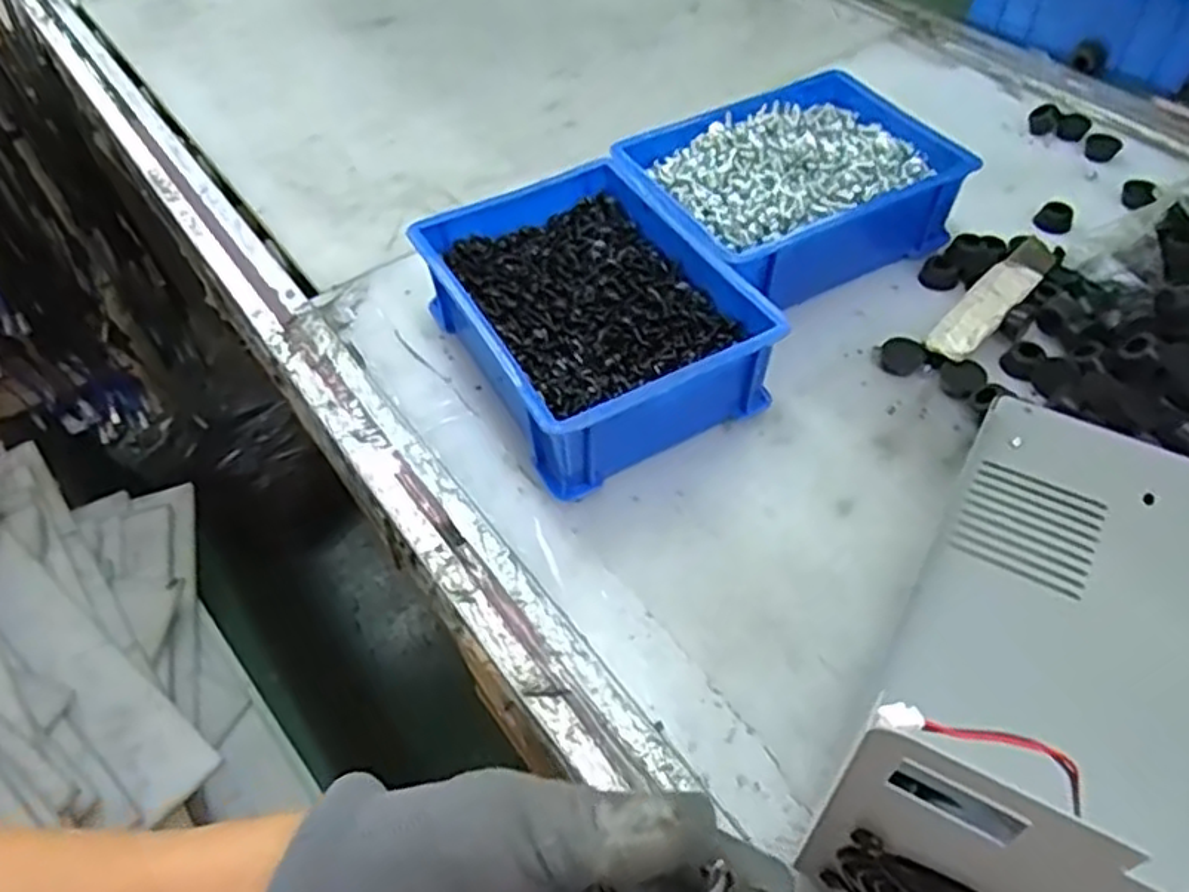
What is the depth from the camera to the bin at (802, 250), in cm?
56.4
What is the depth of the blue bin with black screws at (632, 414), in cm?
49.7
